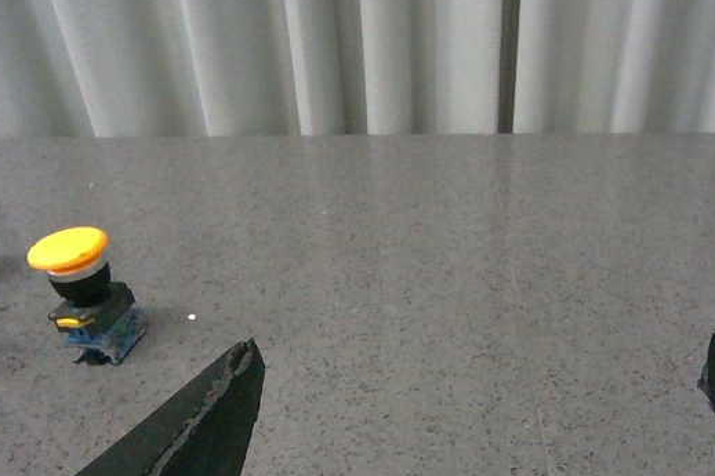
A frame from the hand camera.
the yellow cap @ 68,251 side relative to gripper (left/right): left
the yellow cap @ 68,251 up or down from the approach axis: down
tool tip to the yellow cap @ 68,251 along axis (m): 0.17
